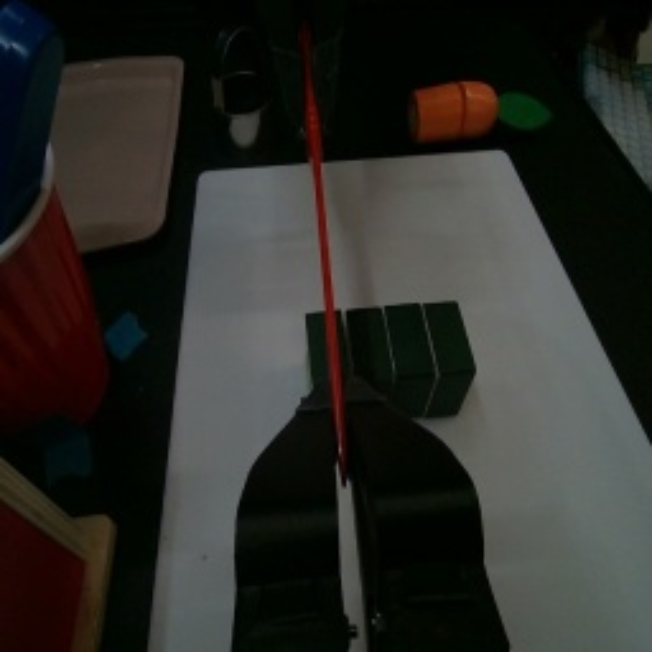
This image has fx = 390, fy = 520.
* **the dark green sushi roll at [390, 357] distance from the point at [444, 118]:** 23 centimeters
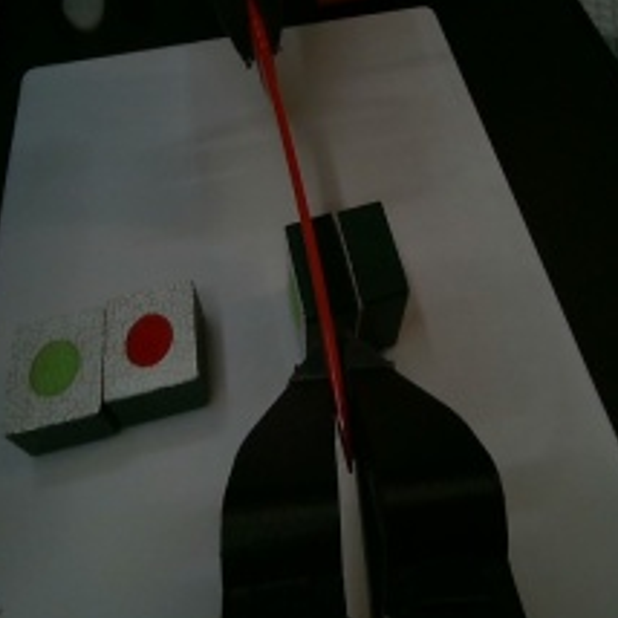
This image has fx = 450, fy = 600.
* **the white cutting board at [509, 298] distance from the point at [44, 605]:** 22 centimeters
